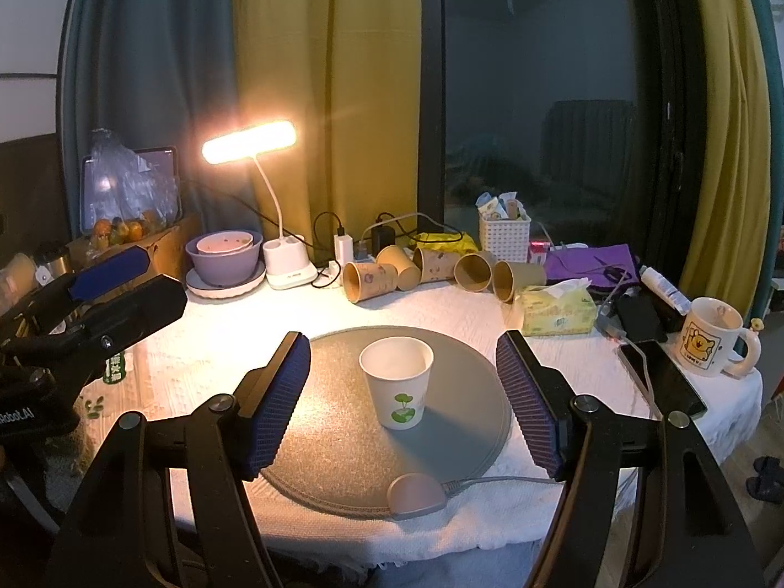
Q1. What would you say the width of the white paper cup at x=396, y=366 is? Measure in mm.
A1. About 57 mm.

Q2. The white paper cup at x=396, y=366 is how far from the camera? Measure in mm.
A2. About 349 mm.

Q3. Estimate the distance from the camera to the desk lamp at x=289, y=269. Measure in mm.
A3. About 677 mm.

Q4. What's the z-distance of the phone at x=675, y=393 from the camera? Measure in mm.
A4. About 290 mm.

